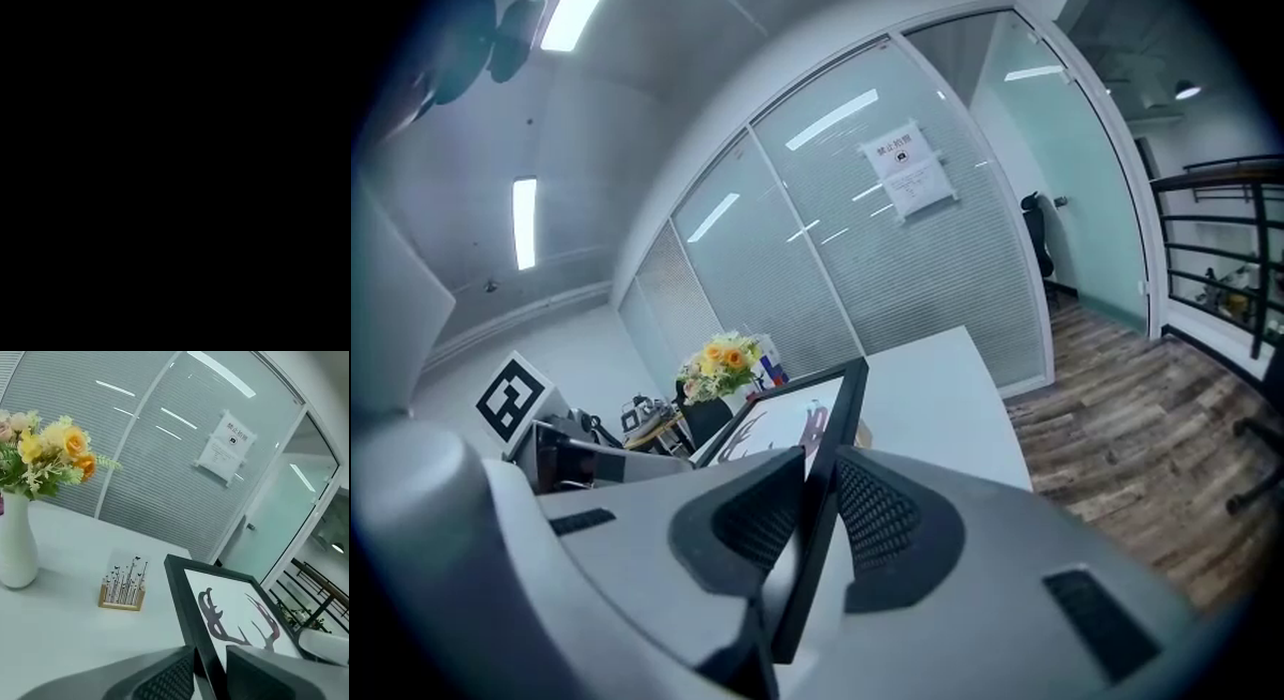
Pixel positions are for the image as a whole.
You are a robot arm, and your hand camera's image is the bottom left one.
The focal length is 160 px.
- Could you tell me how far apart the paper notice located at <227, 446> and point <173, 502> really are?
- About 0.62m, straight-line.
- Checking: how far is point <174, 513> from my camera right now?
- I'd estimate 1.36m.
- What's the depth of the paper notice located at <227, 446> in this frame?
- It's 1.22m away.
